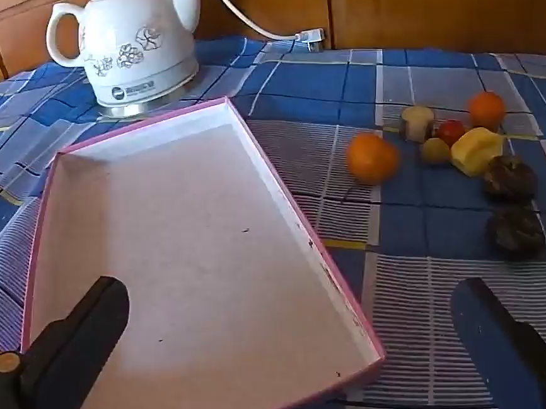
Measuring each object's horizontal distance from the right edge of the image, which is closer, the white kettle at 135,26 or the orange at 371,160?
the orange
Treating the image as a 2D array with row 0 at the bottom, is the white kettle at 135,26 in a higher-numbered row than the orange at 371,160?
yes
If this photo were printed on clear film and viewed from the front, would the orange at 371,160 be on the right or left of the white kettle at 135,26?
right
